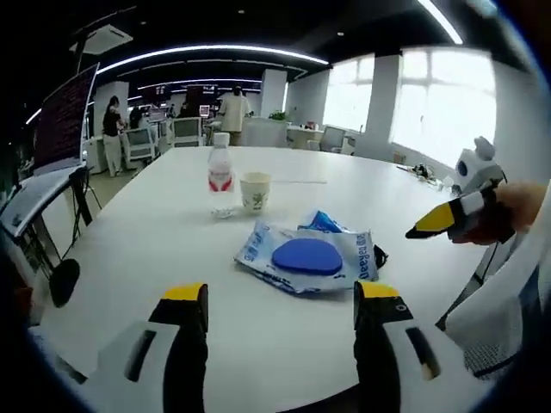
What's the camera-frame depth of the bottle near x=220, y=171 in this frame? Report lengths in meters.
Roughly 0.332 m.
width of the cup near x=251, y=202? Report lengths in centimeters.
It's about 6.0 cm across.
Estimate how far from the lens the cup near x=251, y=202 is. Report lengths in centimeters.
About 39.1 cm.
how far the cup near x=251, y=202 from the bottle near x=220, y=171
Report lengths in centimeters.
approx 9.9 cm
